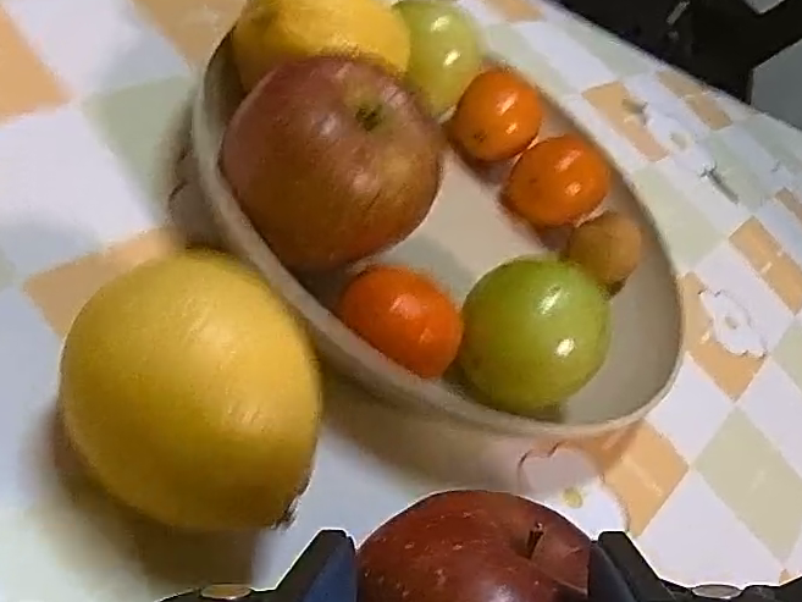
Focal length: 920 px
Quick check: width of the green apple @ x=536, y=314?

Approximately 44 millimetres.

Identify the one closer to the camera: the beige plate or the red apple @ x=333, y=160.

The red apple, by the look of it.

Please tell me the depth of the lemon @ x=191, y=386 as seen from the camera.

Maybe 176 millimetres.

